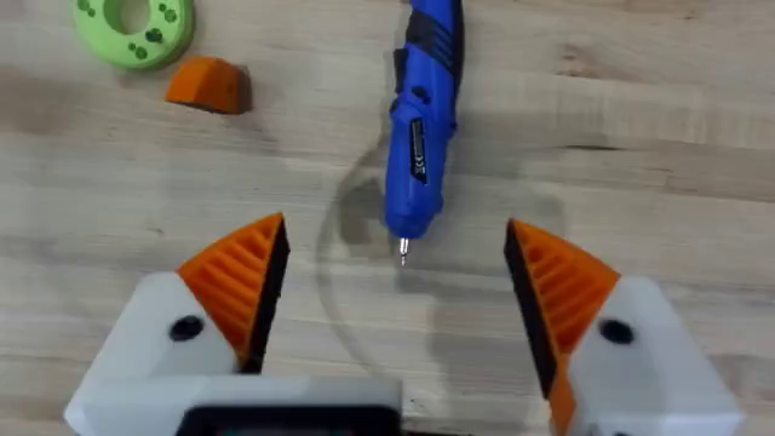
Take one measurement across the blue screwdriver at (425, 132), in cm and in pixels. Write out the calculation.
True size ≈ 4.9 cm
Endpoints: (392, 130), (454, 134)
Size in pixels = √((454 - 392)² + (134 - 130)²) = 62 px
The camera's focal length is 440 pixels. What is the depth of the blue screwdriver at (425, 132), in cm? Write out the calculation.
Distance = focal length · true size / size in pixels = 440 · 4.9 / 62 = 34.8 cm
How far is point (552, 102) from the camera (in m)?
0.38
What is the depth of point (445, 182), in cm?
38.7
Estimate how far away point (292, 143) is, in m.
0.38
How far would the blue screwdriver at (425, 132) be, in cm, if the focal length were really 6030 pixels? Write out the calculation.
Distance = focal length · true size / size in pixels = 6030 · 4.9 / 62 = 476.6 cm
